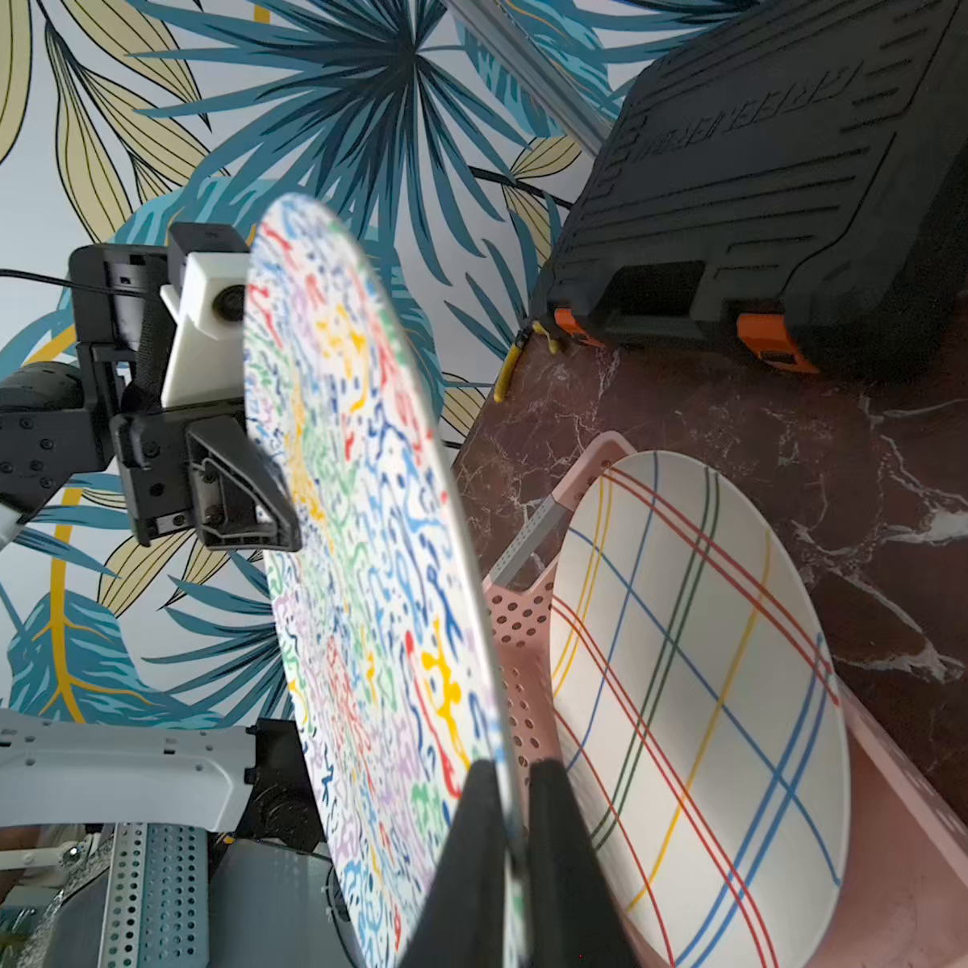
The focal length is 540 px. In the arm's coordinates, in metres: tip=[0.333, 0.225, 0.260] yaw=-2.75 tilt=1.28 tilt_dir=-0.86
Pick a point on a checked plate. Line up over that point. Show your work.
Checked plate: pixel (701, 671)
Where the gripper would land: (956, 883)
Error right in the picture ≈ -0.062 m
Error up in the picture ≈ 0.084 m
Picture right, in the arm's axes = (cos(yaw), sin(yaw)) = (cos(-2.75), sin(-2.75)) = (-0.924, -0.382)
Picture up, in the arm's axes = (-sin(yaw), cos(yaw)) = (0.382, -0.924)
Move = error right × picture right + error up × picture up = -0.062 × (-0.924, -0.382) + 0.084 × (0.382, -0.924) = (0.089, -0.054) m
Target = tip + move = (0.333, 0.225) + (0.089, -0.054) = (0.422, 0.171) m
Distance to move = √(0.089² + (-0.054)²) = 0.104 m
Lined up already (within 0.02 m)? 0.104 ≥ 0.02, so no
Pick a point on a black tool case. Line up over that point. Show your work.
Black tool case: pixel (801, 167)
Where the gripper would land: (956, 883)
Error right in the picture ≈ 0.087 m (measured in the arm's xy plane; from this camera angle, the point appears left of the landing spot)
Error up in the picture ≈ 0.333 m
Picture right, in the arm's axes = (cos(yaw), sin(yaw)) = (cos(-2.75), sin(-2.75)) = (-0.924, -0.382)
Picture up, in the arm's axes = (-sin(yaw), cos(yaw)) = (0.382, -0.924)
Move = error right × picture right + error up × picture up = 0.087 × (-0.924, -0.382) + 0.333 × (0.382, -0.924) = (0.047, -0.341) m
Target = tip + move = (0.333, 0.225) + (0.047, -0.341) = (0.380, -0.116) m
Distance to move = √(0.047² + (-0.341)²) = 0.344 m
Lined up already (within 0.02 m)? 0.344 ≥ 0.02, so no
